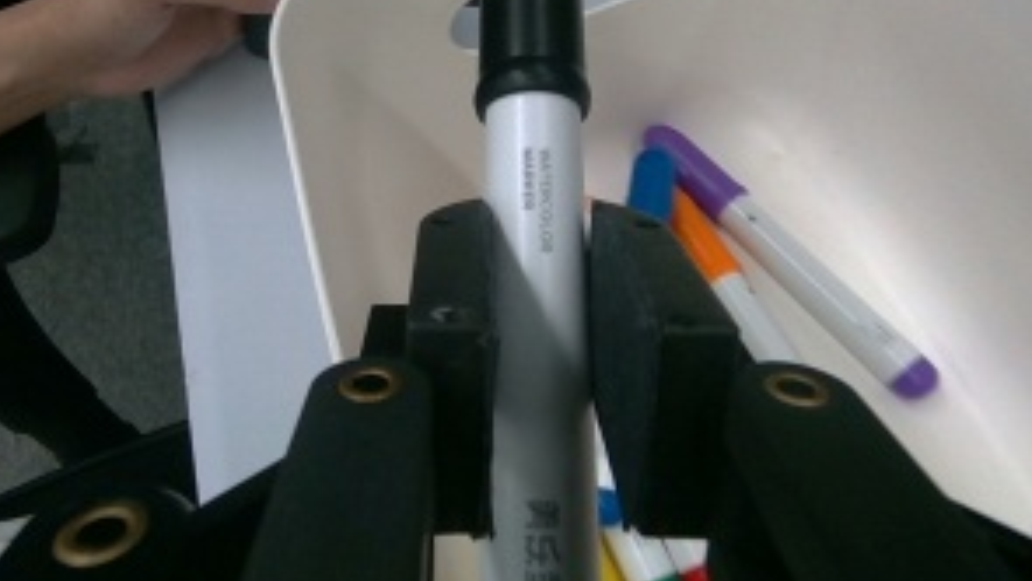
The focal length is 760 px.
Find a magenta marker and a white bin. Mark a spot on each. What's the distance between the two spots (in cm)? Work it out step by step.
Magenta marker: pixel (872, 337), depth ≈ 26.0 cm
White bin: pixel (911, 40), depth ≈ 23.3 cm
Difference in the image plane ≈ 9.7 cm
Depth difference = 26.0 − 23.3 = 2.7 cm
Total distance = √(difference in the image plane² + depth difference²) = √(9.7² + 2.7²) = 10.1 cm
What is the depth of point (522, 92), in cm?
9.9
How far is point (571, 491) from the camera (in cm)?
8.2
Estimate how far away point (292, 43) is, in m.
0.20
